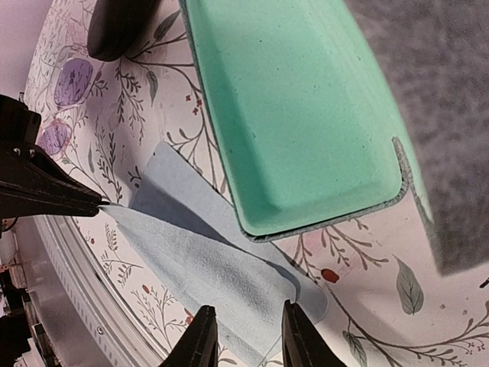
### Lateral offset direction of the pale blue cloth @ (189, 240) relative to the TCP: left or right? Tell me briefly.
The pale blue cloth @ (189, 240)? left.

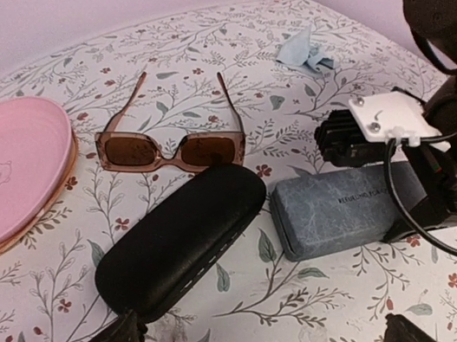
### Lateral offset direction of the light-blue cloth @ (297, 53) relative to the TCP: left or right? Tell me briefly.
The light-blue cloth @ (297, 53)? right.

